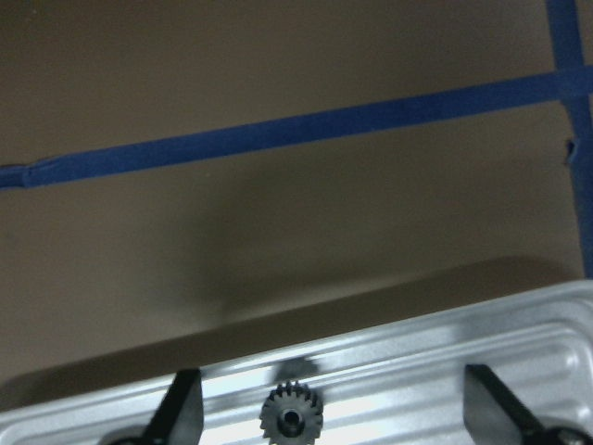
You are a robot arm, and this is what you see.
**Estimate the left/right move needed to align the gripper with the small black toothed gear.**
Left: 1.4 cm

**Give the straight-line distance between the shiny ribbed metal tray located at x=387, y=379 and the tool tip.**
Around 2.1 cm

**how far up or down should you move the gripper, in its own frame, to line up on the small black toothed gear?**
Down: 0.9 cm

